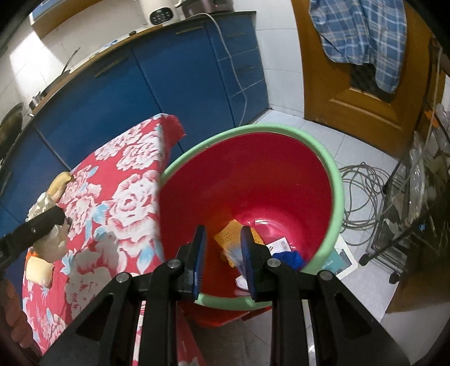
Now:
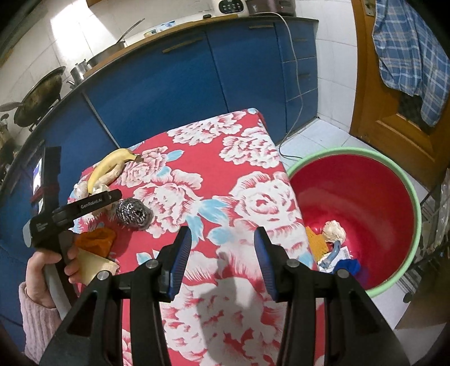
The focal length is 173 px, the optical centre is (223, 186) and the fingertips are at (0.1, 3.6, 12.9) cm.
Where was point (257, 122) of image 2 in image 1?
[154, 127]
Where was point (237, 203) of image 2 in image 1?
[113, 205]
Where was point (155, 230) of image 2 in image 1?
[71, 234]
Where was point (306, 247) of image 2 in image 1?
[149, 241]
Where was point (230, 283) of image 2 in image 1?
[99, 271]
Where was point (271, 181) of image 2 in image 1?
[139, 180]
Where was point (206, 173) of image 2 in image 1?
[104, 182]
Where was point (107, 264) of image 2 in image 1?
[48, 266]
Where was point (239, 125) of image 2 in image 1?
[140, 134]
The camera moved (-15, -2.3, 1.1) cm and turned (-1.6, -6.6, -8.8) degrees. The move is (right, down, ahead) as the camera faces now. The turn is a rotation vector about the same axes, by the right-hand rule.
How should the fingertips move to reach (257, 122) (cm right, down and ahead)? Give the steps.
Match in image 1: (154, 127)
Lens distortion: too large to triangulate
Estimated depth ~ 31.9 cm
Right of the camera ~ 6.6 cm
Down from the camera ~ -12.5 cm
From the fingertips = (right, down, depth) - fingertips = (6.6, -12.5, 31.9) - (0.1, 3.6, 12.9) = (6.5, -16.1, 19.0) cm
Is that point where the fingertips would close? no
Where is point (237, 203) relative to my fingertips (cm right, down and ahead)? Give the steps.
Match in image 1: (113, 205)
Lens distortion: too large to triangulate
Estimated depth ~ 21.4 cm
Right of the camera = (x - centre x) * depth / focal length = (237 - 223) * 21.4 / 173 = 1.7 cm
Down from the camera = (y - centre y) * depth / focal length = (203 - 186) * 21.4 / 173 = 2.1 cm
From the fingertips = (right, down, depth) - fingertips = (1.7, 2.1, 21.4) - (0.1, 3.6, 12.9) = (1.6, -1.5, 8.5) cm
Is that point where the fingertips would close? no
